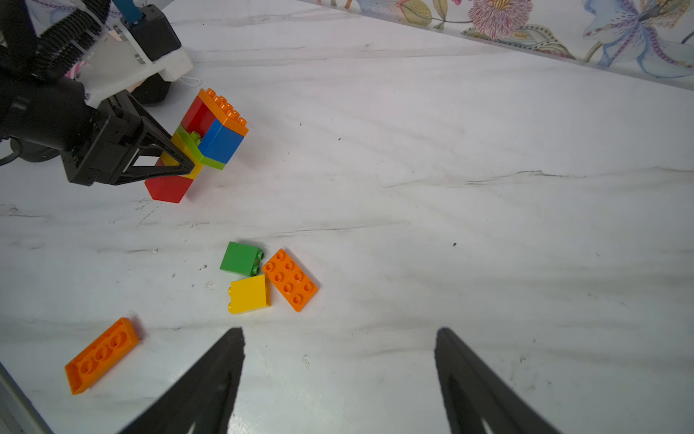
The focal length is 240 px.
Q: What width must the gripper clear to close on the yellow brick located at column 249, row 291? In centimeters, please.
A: 4.2 cm
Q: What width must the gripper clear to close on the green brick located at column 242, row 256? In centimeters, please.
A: 4.3 cm
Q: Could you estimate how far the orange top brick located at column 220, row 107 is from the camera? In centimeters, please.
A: 26.9 cm
